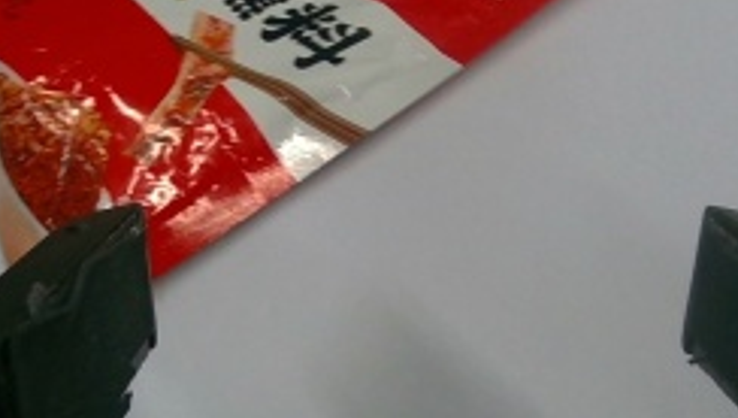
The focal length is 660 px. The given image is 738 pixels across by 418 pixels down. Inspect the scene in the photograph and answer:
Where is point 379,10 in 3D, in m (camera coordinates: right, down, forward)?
(0.003, -0.058, 0.192)

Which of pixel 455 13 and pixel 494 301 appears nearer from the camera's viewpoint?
pixel 494 301

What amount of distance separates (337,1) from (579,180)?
0.282ft

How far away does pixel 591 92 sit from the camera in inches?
7.41

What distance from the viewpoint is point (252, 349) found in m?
0.148

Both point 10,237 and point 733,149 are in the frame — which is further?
point 733,149

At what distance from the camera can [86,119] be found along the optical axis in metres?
0.155

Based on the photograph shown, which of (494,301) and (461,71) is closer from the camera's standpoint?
(494,301)

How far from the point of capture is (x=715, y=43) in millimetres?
200

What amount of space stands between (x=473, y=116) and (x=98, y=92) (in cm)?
9.8

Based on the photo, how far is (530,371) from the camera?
0.486ft

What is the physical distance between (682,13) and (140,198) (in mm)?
171

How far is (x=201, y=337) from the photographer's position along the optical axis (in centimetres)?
14.9

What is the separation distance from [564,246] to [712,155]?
0.053 meters

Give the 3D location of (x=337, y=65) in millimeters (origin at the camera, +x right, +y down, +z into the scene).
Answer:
(-9, -39, 177)

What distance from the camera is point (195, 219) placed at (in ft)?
0.504

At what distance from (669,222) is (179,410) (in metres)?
0.127

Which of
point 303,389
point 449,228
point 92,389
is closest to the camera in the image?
point 92,389

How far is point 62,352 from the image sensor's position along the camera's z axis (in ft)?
0.226

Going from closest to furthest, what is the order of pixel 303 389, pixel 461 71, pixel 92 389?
pixel 92 389 → pixel 303 389 → pixel 461 71

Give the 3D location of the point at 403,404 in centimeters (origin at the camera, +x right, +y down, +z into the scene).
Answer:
(0.8, 4.2, 14.4)

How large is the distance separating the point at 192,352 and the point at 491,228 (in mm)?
78

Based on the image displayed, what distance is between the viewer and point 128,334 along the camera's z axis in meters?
0.083
